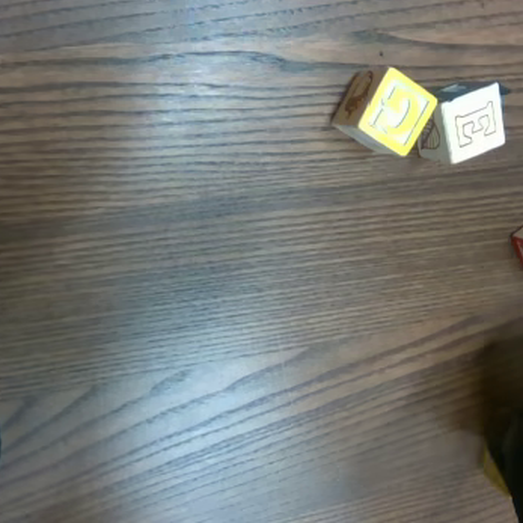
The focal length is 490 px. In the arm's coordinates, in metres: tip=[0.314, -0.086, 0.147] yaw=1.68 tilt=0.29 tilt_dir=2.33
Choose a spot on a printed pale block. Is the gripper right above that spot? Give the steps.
Printed pale block: at (464, 130)
Where the gripper would land: (168, 234)
Offset right in the picture ≈ 0.135 m
Offset up in the picture ≈ 0.052 m
Picture right, in the arm's axes = (cos(yaw), sin(yaw)) = (cos(1.68), sin(1.68)) = (-0.109, 0.994)
Picture up, in the arm's axes = (-sin(yaw), cos(yaw)) = (-0.994, -0.109)
Move = offset right × picture right + offset up × picture up = 0.135 × (-0.109, 0.994) + 0.052 × (-0.994, -0.109) = (-0.066, 0.129) m
Goal = tip + move = (0.314, -0.086) + (-0.066, 0.129) = (0.248, 0.043) m
Distance to move = √((-0.066)² + 0.129²) = 0.145 m
Lined up (within 0.02 m)? 0.145 ≥ 0.02, so no
